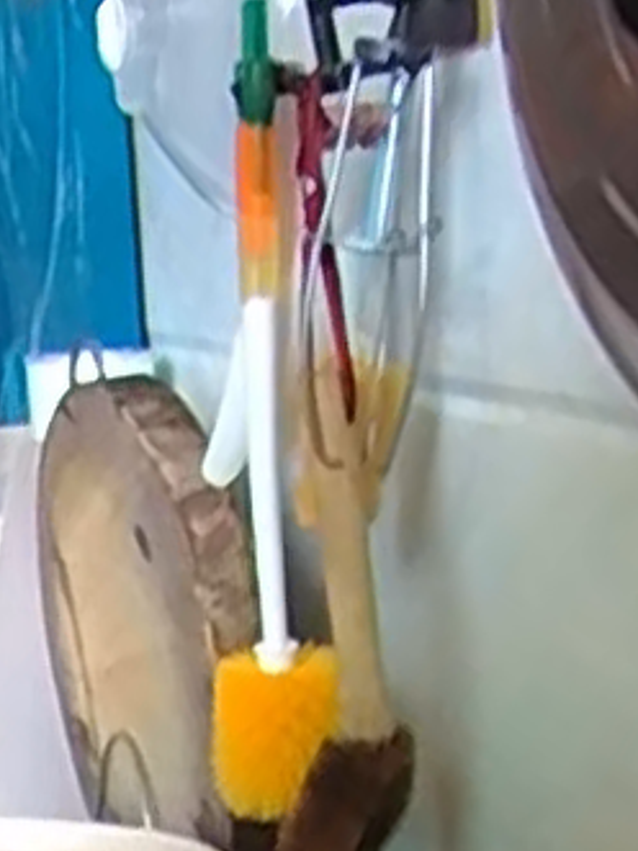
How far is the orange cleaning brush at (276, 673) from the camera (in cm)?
68.8
